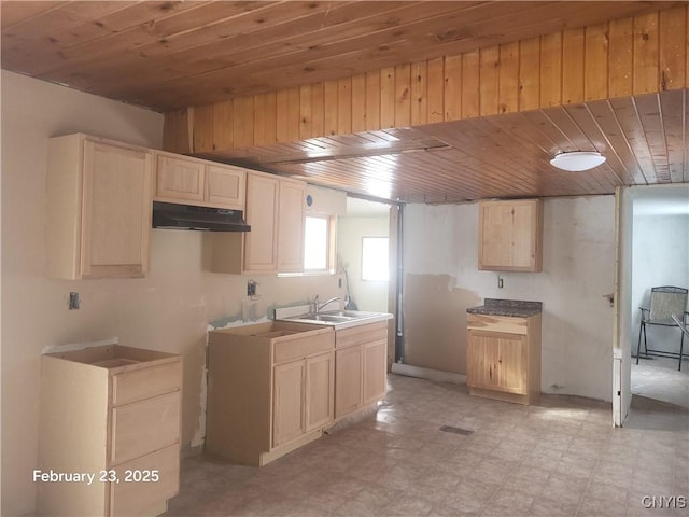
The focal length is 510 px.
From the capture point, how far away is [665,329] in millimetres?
7348

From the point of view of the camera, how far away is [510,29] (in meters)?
2.02

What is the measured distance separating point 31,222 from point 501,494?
3101mm

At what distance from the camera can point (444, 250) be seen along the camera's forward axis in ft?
20.2

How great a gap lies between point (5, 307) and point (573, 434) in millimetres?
4098

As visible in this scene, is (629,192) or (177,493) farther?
(629,192)

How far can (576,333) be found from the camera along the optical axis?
17.3 feet

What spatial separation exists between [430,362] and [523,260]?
175 centimetres

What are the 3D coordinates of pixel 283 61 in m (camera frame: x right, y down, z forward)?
(-0.29, -0.93, 2.39)

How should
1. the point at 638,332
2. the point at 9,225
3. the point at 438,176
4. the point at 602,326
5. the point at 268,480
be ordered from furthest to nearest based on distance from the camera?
the point at 638,332
the point at 602,326
the point at 438,176
the point at 268,480
the point at 9,225

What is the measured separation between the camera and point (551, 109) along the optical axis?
215 cm

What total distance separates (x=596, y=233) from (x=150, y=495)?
4.65m

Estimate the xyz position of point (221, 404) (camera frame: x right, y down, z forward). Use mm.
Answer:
(-895, 1059, 3684)

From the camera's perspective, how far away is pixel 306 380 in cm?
378

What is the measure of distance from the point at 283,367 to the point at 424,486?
1.20 m

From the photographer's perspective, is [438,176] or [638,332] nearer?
[438,176]

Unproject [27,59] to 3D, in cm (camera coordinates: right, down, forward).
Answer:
(-153, -96, 244)

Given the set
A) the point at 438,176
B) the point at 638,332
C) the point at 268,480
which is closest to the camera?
the point at 268,480

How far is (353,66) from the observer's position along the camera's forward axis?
2.44 meters

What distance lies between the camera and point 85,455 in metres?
2.52

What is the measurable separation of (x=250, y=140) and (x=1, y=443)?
6.75 ft

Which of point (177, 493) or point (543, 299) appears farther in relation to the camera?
point (543, 299)

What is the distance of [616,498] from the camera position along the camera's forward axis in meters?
3.06
